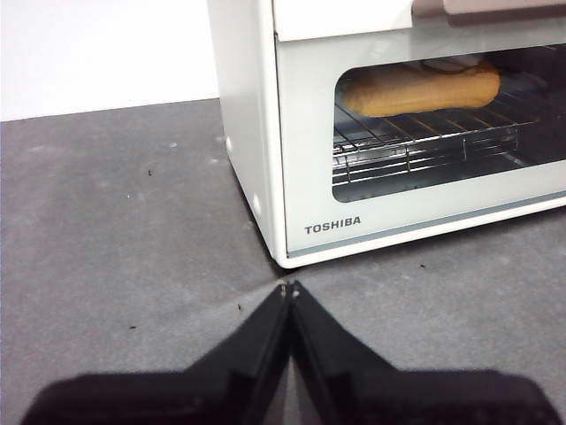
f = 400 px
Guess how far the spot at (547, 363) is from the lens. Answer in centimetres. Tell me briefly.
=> Close to 23 centimeters.
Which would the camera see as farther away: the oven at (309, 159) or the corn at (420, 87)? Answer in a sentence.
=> The more distant is the corn.
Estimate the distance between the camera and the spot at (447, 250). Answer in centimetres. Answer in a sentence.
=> It's 33 centimeters away.
